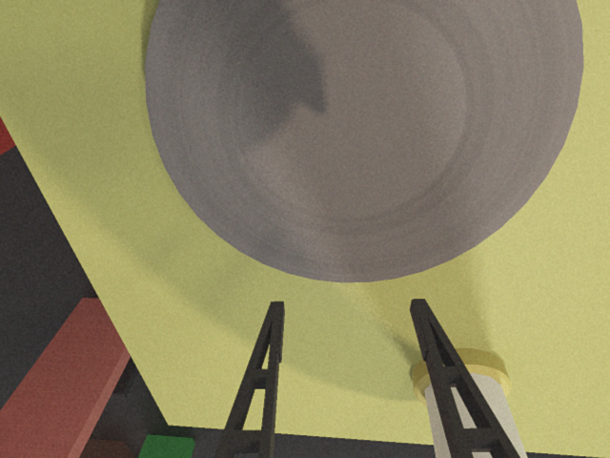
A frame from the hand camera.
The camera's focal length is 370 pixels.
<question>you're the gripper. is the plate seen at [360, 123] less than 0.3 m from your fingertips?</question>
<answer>yes</answer>
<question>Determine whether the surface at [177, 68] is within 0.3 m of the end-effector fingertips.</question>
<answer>yes</answer>
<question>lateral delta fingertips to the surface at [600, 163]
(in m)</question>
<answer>right: 0.17 m</answer>
